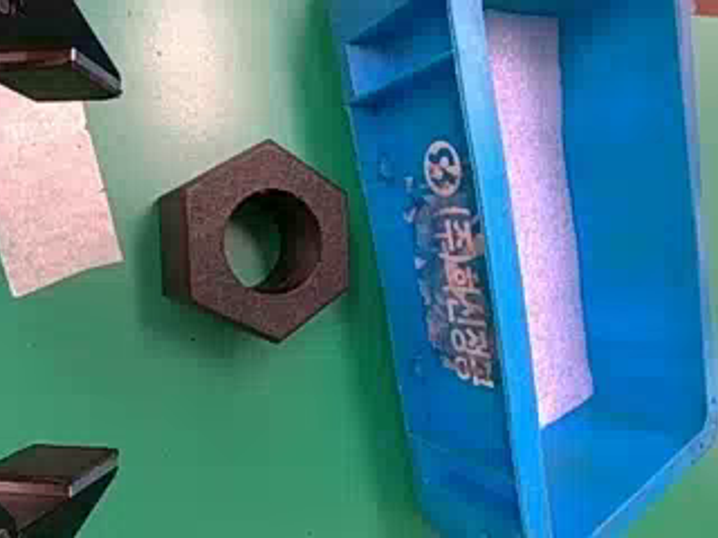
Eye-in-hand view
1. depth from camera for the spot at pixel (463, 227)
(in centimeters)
27.0
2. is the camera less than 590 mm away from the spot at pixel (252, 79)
Yep
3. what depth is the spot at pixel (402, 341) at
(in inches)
12.6
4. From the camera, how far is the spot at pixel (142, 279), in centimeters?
24.7
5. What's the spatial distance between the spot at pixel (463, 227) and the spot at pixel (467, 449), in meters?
0.140
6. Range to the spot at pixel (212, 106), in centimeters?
26.6
